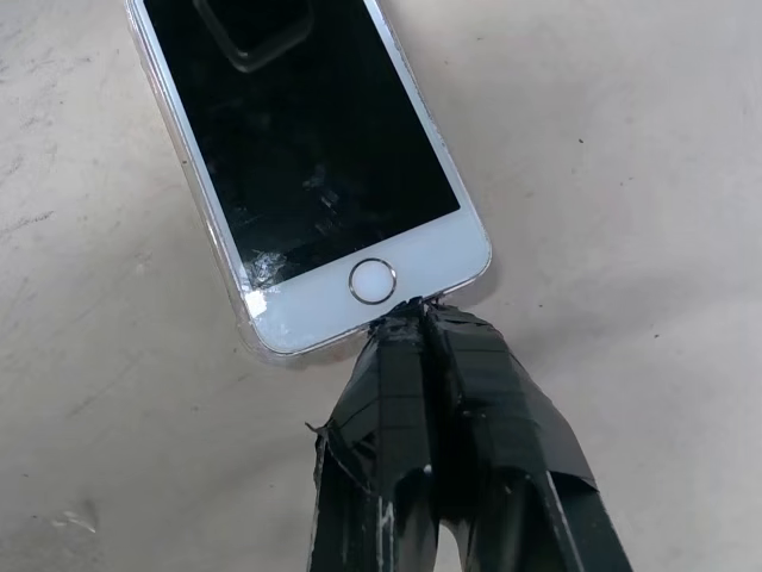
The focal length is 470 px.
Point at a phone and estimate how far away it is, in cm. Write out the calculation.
Pixel: (339, 215)
Edges: (190, 185), (422, 100)
Span in pixels = √((422 - 190)² + (185 - 100)²) = 247 px
True span ≈ 6.2 cm
Depth = focal length × true span / span in pixels = 470 × 6.2 / 247 = 11.8 cm
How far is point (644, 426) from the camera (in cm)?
11.5
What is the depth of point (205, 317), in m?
0.11
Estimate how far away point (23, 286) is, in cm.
12.0
